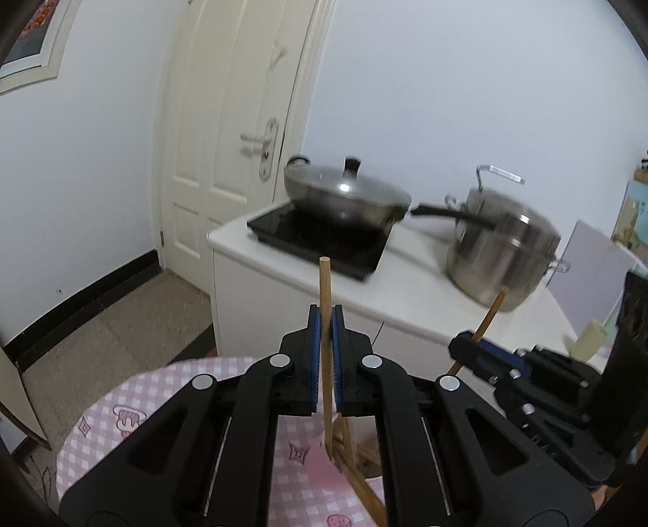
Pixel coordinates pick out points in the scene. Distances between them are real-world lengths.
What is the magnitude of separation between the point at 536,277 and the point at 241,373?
24.31 inches

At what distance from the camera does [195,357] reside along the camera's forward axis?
3.281ft

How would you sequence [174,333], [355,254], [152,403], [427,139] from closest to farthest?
[152,403] → [355,254] → [427,139] → [174,333]

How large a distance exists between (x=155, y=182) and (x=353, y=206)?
1345 millimetres

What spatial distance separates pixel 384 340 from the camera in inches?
17.06

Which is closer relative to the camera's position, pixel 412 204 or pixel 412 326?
pixel 412 326

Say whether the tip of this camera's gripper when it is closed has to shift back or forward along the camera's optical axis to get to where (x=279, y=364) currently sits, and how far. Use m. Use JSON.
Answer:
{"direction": "back", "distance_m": 0.054}

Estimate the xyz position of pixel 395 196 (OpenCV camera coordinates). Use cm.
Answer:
(17.6, -13.6, 61.0)

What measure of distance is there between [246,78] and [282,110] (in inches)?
9.60

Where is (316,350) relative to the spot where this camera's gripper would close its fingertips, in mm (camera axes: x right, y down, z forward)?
(-3, 2, -44)

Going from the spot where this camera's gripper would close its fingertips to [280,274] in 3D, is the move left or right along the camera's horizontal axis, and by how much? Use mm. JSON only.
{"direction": "left", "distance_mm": 85}

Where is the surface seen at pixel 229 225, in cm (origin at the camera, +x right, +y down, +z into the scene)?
(-23.2, -5.9, 57.2)

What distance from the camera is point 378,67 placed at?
0.655m

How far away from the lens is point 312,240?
1.670 feet

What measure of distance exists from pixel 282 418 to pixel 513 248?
0.515 meters

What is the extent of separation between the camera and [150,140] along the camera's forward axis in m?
1.099

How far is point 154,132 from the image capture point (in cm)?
108.6

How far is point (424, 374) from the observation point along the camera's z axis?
1.408 feet

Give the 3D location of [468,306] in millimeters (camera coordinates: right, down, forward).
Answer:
(315, 125, 479)

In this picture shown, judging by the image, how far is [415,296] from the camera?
18.86 inches

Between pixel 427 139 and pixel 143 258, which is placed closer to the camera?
pixel 427 139

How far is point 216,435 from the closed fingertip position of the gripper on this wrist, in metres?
0.086

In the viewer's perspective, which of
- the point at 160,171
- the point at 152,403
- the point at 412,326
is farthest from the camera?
the point at 160,171

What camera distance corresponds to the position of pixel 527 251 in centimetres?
39.2

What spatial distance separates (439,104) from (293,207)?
0.567m

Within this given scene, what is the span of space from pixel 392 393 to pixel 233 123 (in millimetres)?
1108

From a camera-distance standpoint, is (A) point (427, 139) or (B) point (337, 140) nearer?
(A) point (427, 139)
